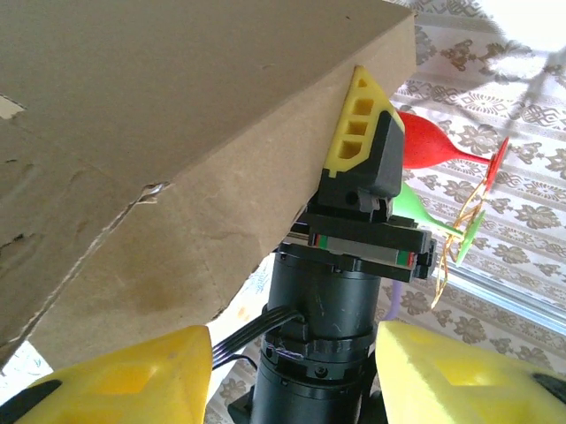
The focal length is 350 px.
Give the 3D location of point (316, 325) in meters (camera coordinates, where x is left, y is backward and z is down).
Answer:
(-0.014, -0.158, 0.052)

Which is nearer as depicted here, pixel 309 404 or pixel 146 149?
pixel 146 149

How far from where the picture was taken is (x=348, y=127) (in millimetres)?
161

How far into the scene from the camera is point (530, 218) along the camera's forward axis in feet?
2.10

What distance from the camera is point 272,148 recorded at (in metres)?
0.12

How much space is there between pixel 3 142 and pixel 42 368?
0.40 m

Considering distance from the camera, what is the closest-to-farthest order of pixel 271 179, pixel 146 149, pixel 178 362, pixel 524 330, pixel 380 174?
pixel 178 362
pixel 146 149
pixel 271 179
pixel 380 174
pixel 524 330

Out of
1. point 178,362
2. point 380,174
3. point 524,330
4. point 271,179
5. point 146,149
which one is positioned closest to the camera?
point 178,362

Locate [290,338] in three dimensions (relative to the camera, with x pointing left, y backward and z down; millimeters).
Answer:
(-2, -159, 58)

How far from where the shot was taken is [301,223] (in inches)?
6.16

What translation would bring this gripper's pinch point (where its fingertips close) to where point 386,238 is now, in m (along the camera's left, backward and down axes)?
(-0.038, -0.042, -0.024)

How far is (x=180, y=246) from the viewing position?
0.09m

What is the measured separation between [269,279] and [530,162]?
21.67 inches

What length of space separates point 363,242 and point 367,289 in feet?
0.10

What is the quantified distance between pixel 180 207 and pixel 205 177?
12 millimetres

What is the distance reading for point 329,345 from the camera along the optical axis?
6.14 inches

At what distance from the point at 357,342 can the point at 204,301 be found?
0.288 feet

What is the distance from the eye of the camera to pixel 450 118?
0.58 metres

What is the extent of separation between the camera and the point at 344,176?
15.2 cm

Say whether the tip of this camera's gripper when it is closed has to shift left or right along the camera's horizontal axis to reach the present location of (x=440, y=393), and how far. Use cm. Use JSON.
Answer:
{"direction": "right", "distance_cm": 2.4}

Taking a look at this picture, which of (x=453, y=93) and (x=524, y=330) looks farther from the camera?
(x=524, y=330)

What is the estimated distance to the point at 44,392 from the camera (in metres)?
0.06

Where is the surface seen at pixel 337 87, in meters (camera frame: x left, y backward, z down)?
(-0.024, -0.158, -0.058)

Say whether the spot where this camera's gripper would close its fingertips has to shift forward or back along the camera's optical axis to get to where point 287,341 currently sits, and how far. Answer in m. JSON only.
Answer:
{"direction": "forward", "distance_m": 0.064}

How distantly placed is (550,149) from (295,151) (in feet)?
1.84

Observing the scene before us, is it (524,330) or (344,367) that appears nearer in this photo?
(344,367)

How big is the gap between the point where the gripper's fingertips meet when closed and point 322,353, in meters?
0.07
